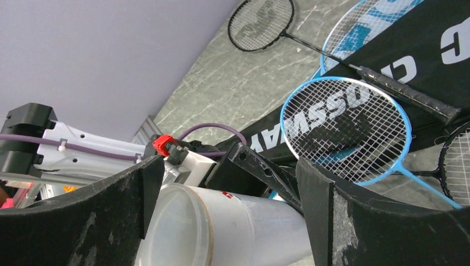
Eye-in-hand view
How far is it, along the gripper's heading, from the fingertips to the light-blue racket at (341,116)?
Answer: 244 mm
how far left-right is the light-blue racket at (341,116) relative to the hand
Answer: right 204 mm
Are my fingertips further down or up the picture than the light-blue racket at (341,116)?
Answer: down
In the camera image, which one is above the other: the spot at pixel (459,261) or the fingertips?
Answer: the fingertips
